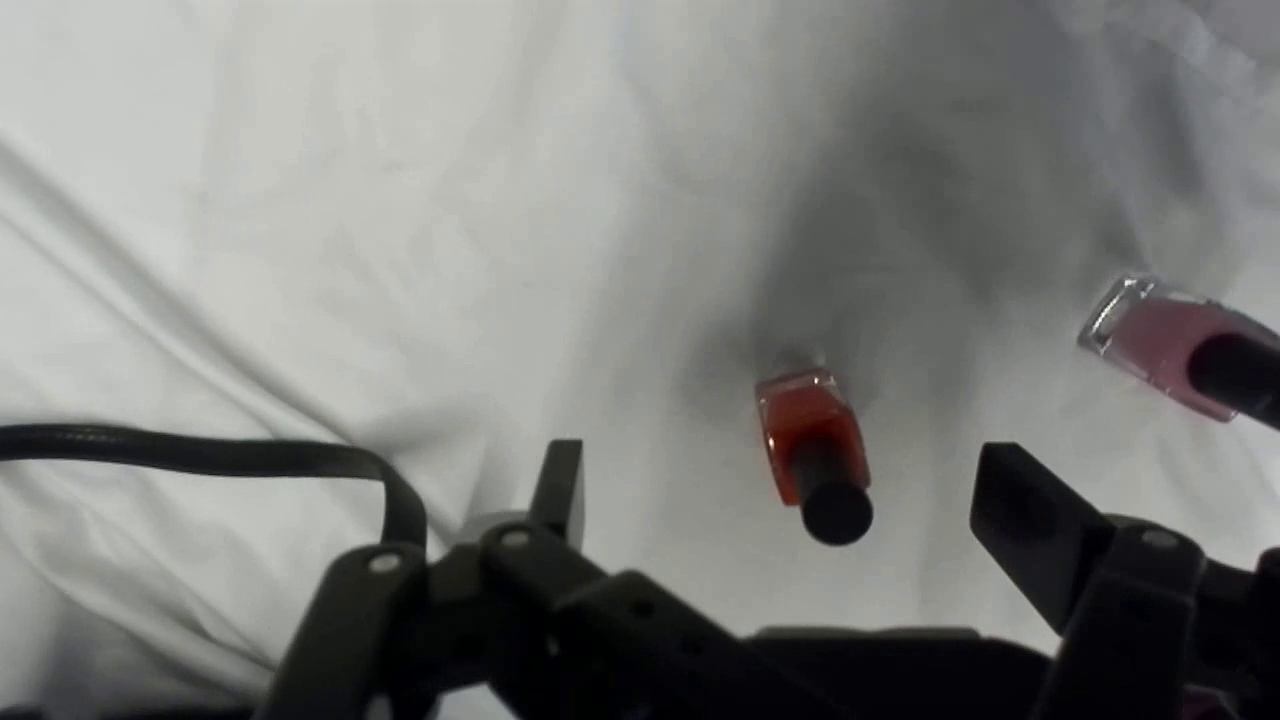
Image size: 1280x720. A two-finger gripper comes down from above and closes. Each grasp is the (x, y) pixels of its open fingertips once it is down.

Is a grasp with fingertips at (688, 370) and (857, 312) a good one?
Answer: No

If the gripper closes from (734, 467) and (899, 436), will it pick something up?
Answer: Yes

